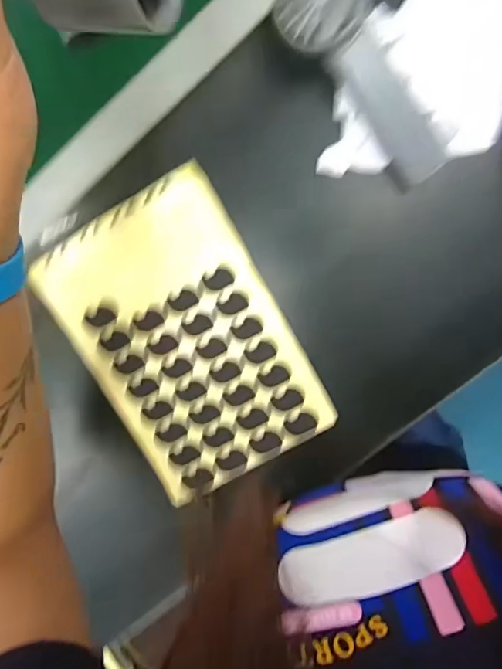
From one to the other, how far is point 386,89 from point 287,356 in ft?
0.662

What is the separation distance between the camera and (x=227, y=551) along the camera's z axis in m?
0.431

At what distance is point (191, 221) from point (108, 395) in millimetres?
156

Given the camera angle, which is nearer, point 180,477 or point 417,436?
point 180,477

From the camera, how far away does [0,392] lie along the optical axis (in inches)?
9.00

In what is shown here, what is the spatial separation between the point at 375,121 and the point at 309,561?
28.9 cm

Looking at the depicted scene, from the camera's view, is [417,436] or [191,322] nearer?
[191,322]

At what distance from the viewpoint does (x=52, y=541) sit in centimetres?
29.3

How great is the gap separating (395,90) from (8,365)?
0.975ft

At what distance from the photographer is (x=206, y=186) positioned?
0.348 meters

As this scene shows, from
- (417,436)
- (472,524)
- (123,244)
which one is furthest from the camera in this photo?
(417,436)

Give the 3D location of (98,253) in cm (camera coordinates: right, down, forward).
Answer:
(-11.9, -6.3, 36.4)

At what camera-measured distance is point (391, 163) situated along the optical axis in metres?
0.334

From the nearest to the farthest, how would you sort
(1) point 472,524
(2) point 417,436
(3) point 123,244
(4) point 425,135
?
(1) point 472,524
(4) point 425,135
(3) point 123,244
(2) point 417,436

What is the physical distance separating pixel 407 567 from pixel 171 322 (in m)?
0.233

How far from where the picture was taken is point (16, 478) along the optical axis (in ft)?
0.828

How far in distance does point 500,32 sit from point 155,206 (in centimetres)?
26.7

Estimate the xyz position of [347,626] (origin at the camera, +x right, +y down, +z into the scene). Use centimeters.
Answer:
(4.9, 14.7, 23.5)

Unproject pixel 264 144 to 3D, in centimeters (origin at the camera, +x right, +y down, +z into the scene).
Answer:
(1.5, -21.8, 53.6)

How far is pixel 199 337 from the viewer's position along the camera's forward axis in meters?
0.373

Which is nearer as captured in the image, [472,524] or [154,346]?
[472,524]

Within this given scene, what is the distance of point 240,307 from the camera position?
366 millimetres

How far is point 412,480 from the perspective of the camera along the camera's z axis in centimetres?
30.6
